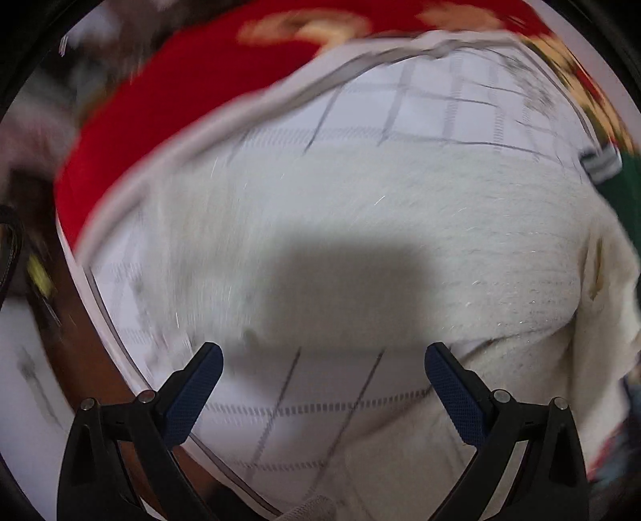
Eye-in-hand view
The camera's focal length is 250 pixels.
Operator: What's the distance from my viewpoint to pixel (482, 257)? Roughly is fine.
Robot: Around 18 cm.
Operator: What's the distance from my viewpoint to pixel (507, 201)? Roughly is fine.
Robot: Around 18 cm.
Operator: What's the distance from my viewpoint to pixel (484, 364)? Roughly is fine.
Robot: Around 18 cm.
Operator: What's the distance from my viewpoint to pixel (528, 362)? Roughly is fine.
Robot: Around 18 cm.
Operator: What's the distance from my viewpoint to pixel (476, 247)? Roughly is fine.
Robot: Around 18 cm.
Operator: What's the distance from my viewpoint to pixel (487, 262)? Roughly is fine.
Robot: Around 18 cm.
